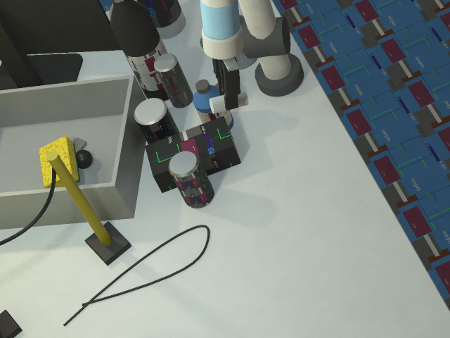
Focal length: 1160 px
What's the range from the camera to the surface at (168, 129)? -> Approximately 8.2 feet.
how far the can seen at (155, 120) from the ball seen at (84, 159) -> Approximately 0.7 feet.
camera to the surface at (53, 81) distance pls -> Approximately 9.1 feet.
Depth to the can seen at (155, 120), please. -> Approximately 8.1 feet.
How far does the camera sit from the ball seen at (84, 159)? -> Approximately 8.3 feet.
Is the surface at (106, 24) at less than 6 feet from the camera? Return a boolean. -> False
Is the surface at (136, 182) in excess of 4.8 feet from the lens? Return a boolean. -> True
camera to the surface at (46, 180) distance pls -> Approximately 8.2 feet.
